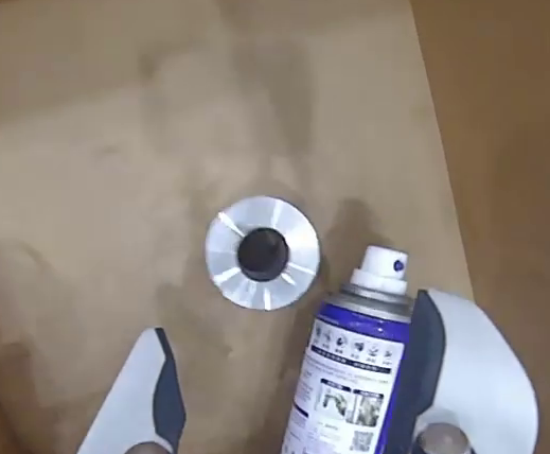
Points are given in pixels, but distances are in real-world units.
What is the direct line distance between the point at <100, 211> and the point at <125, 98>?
around 47 mm
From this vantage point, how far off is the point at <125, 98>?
around 220 mm
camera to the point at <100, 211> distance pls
around 220 mm
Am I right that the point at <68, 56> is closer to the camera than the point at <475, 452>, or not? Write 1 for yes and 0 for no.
0
